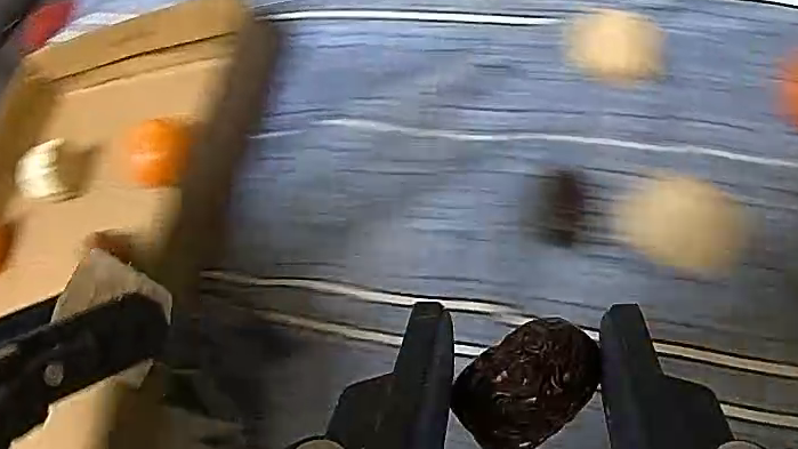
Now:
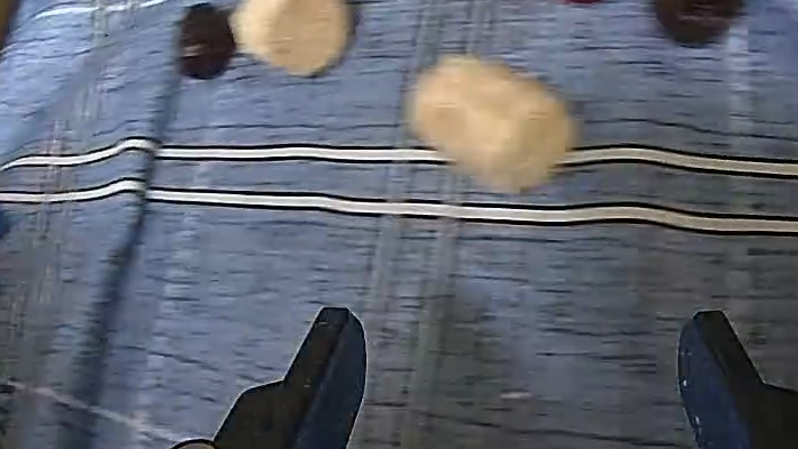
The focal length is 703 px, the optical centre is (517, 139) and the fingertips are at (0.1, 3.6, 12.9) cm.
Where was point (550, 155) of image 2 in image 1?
out of view
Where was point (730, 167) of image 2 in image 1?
out of view
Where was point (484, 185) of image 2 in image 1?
out of view
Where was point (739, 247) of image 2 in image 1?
out of view
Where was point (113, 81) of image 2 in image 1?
[437, 222]
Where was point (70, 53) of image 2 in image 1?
[367, 170]
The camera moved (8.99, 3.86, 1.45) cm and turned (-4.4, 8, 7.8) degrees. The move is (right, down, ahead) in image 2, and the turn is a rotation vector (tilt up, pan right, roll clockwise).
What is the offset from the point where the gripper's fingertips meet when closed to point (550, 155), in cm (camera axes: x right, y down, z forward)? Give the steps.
Same point in image 1: out of view, so can't triangulate
Depth by eye ≈ 16.1 cm
Right of the camera = (x - centre x) · depth / focal length = (550 - 517) · 16.1 / 703 = 0.8 cm
Down from the camera = (y - centre y) · depth / focal length = (155 - 139) · 16.1 / 703 = 0.4 cm
From the fingertips = (right, down, depth) - fingertips = (0.8, 0.4, 16.1) - (0.1, 3.6, 12.9) = (0.7, -3.2, 3.2) cm
Is that point where the fingertips would close? no
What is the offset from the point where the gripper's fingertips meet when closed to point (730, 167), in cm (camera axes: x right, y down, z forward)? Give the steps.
Same point in image 1: out of view, so can't triangulate
Depth by eye ≈ 15.7 cm
Right of the camera = (x - centre x) · depth / focal length = (730 - 517) · 15.7 / 703 = 4.8 cm
Down from the camera = (y - centre y) · depth / focal length = (167 - 139) · 15.7 / 703 = 0.6 cm
From the fingertips = (right, down, depth) - fingertips = (4.8, 0.6, 15.7) - (0.1, 3.6, 12.9) = (4.7, -3.0, 2.8) cm
Is that point where the fingertips would close? no
